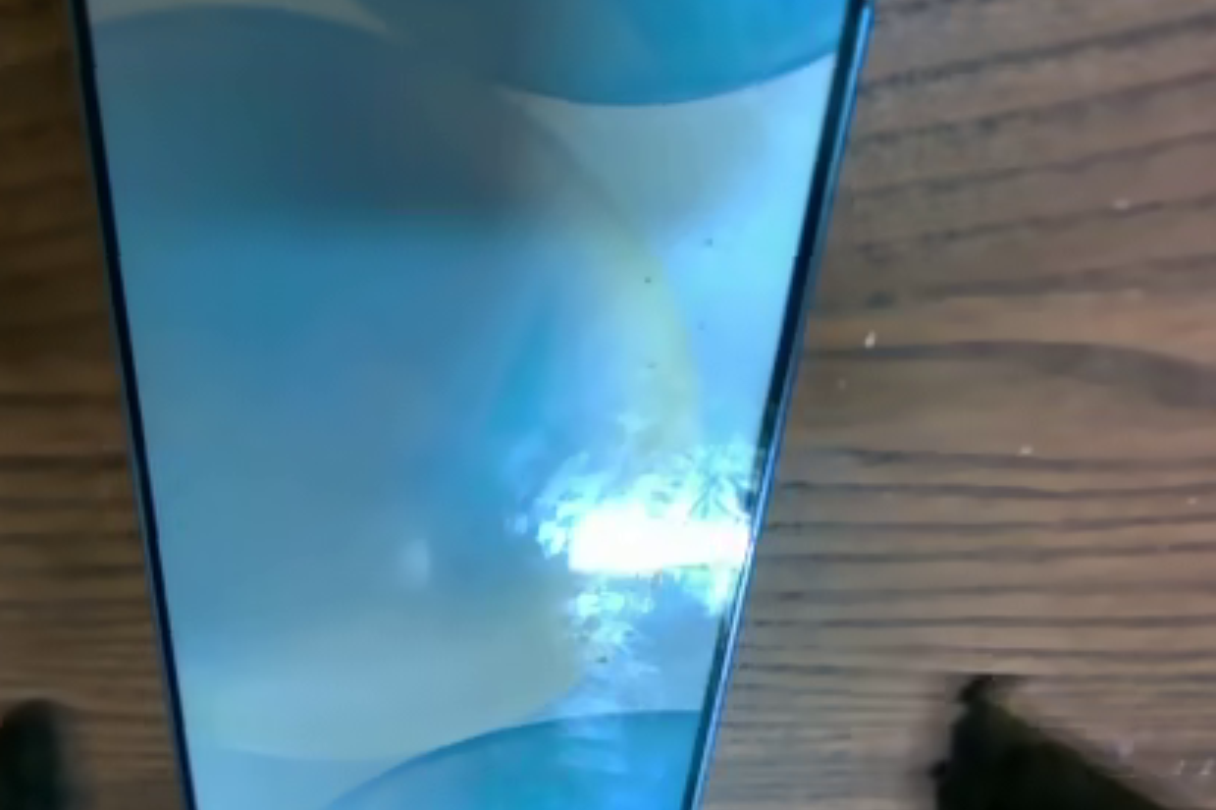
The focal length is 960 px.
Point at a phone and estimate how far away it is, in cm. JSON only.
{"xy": [469, 95], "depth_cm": 8.9}
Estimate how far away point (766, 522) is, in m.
0.124
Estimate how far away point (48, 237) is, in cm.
11.0
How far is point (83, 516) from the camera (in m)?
0.128
